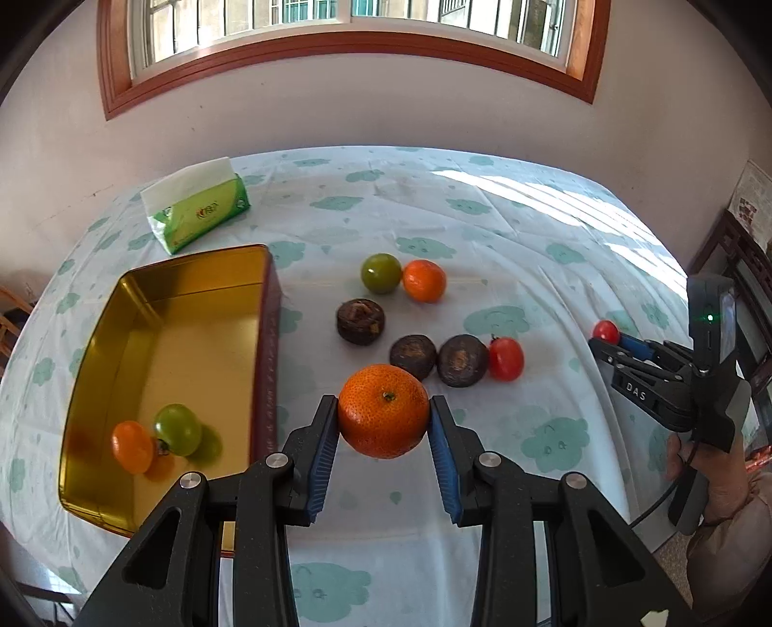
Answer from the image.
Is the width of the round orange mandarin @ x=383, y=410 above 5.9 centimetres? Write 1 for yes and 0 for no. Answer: 0
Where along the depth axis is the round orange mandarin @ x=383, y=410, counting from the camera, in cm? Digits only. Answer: 10.3
